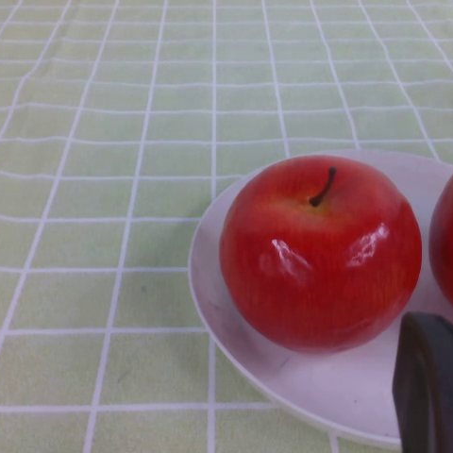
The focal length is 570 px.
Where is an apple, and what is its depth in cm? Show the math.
Position in the image: (320, 245)
Edge pixels: (220, 253), (421, 253)
Size in pixels = 421 − 220 = 201 px
Physical size ≈ 7.9 cm
Depth = focal length × physical size ÷ size in pixels = 570 × 7.9 ÷ 201 = 22.4 cm
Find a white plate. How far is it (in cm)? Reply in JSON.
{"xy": [339, 392], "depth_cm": 23.9}
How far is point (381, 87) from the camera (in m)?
0.44
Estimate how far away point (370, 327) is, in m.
0.22
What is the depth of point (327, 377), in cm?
24.5
